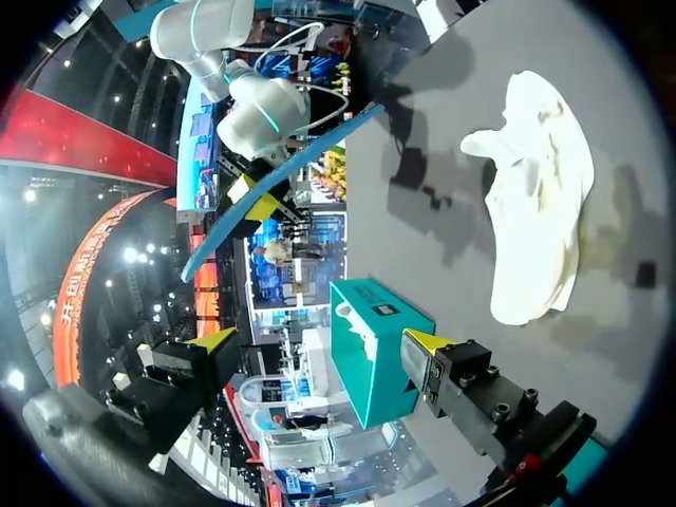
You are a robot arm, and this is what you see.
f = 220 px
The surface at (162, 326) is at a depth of 452.2 centimeters.
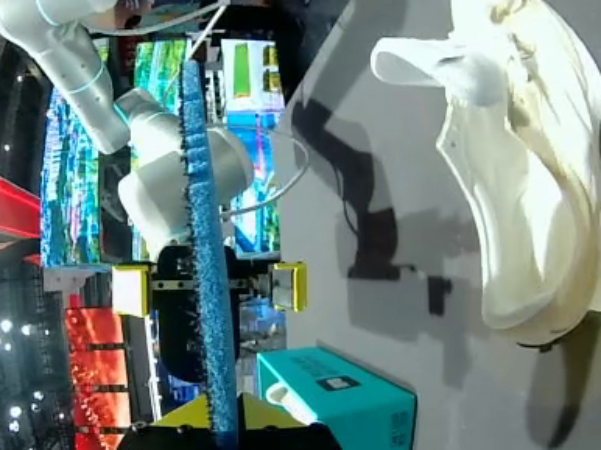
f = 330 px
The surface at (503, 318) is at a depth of 14.7 centimeters.
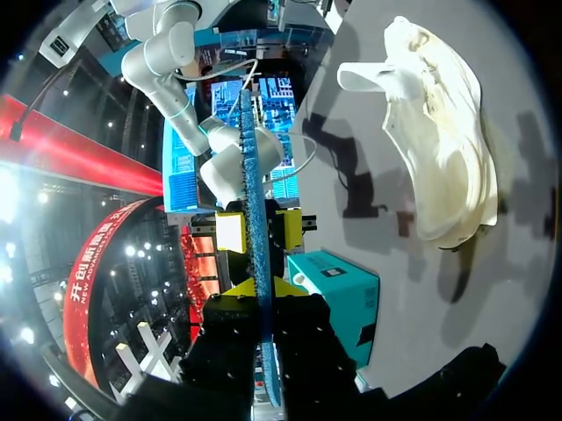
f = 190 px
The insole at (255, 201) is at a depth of 8.5 centimeters.
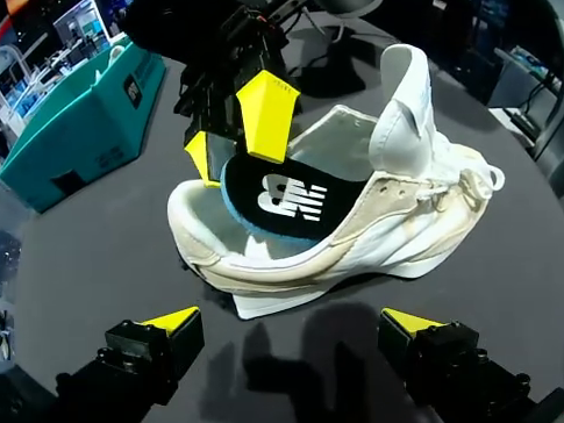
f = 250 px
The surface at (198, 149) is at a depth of 14.5 centimeters.
